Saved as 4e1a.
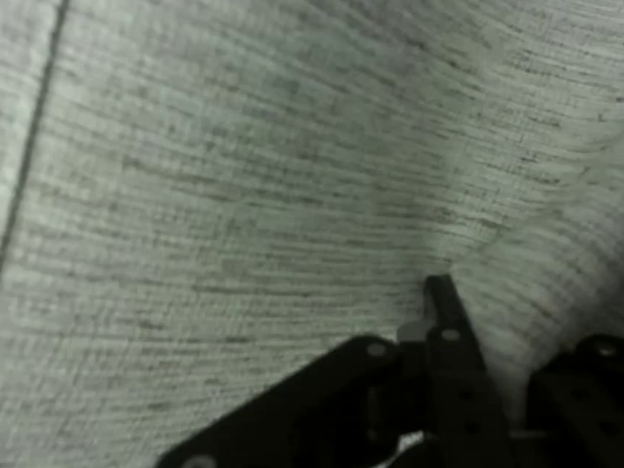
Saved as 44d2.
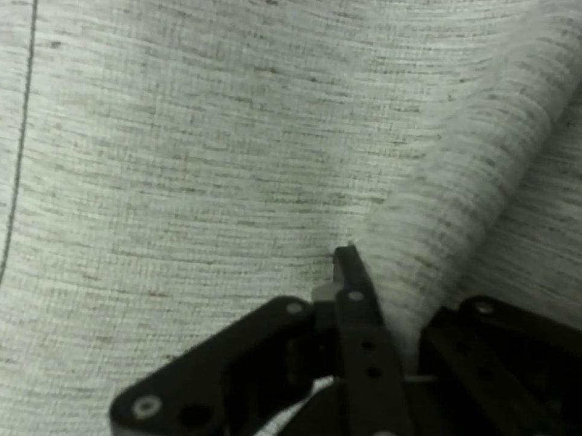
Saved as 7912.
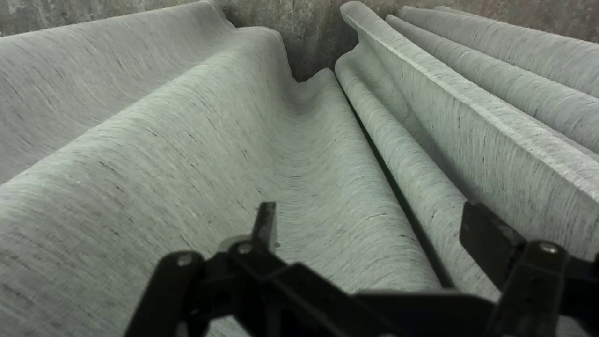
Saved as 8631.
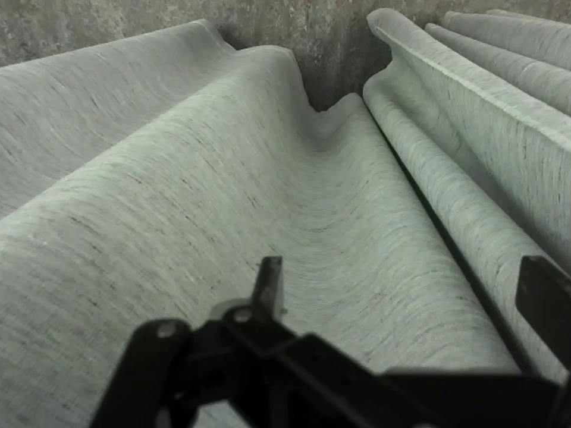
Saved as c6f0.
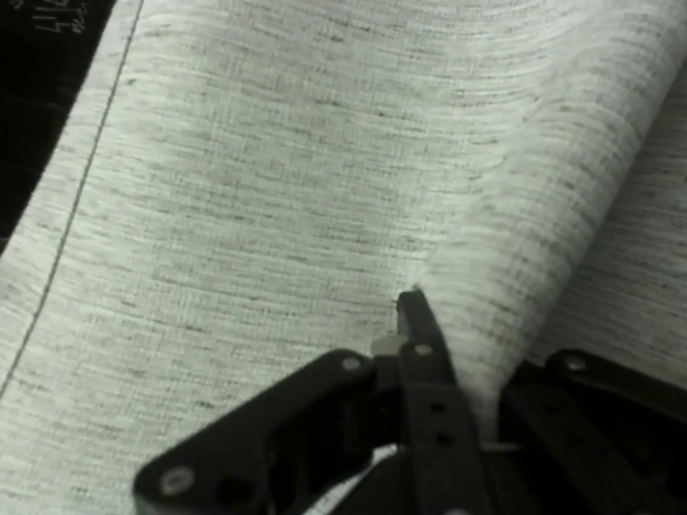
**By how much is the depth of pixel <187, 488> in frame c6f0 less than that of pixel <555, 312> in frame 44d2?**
6.7 cm

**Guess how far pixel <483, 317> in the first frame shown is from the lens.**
13.3 cm

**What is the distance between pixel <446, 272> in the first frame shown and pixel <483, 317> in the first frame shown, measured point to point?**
3.0 cm

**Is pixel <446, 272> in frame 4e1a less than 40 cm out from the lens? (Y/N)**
Y

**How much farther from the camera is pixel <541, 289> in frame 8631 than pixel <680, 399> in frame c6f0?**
2.8 cm

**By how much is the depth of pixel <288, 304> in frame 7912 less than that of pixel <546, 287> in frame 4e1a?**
4.1 cm

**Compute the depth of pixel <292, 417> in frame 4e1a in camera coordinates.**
9.8 cm

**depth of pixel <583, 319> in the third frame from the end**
11.4 cm

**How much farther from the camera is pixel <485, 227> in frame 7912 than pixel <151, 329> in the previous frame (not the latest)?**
2.9 cm

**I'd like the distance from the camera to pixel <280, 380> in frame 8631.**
9.3 cm

